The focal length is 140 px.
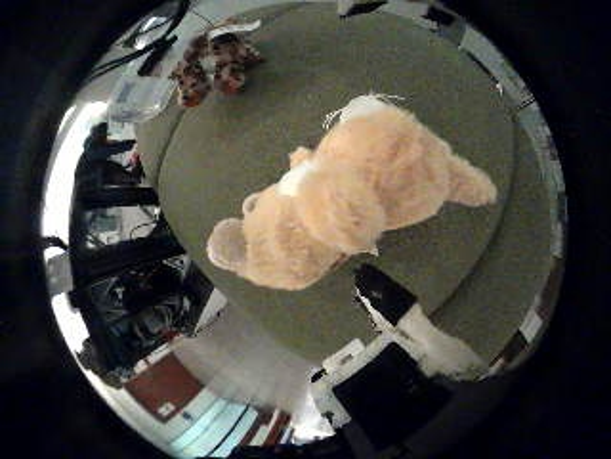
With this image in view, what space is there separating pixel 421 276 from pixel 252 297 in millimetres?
213

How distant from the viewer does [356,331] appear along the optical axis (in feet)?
0.48

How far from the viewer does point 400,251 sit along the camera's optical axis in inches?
4.86

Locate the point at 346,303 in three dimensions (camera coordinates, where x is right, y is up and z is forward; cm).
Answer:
(4.9, -8.8, 14.5)

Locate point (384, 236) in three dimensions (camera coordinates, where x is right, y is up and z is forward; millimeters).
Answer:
(79, -10, 126)

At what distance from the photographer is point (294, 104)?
0.13 metres

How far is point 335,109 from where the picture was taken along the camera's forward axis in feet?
0.39

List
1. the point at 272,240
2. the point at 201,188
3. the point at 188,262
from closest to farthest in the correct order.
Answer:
1. the point at 272,240
2. the point at 201,188
3. the point at 188,262

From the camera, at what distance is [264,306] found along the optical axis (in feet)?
0.59

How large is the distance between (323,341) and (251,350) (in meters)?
1.12

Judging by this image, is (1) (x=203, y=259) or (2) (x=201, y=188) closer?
(2) (x=201, y=188)

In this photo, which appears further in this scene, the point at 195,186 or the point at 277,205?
the point at 195,186

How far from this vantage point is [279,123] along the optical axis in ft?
0.44

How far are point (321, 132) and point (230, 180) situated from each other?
12.2 cm

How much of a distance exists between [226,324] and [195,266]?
2.731 feet

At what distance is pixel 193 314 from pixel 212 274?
1.538 feet

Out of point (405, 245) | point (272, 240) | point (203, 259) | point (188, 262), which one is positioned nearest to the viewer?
point (272, 240)

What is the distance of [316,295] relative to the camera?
154mm

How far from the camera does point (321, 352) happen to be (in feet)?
0.55

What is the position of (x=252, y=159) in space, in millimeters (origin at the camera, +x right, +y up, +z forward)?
(-58, 76, 149)

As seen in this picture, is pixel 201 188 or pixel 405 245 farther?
pixel 201 188

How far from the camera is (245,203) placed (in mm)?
112

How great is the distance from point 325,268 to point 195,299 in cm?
57.0
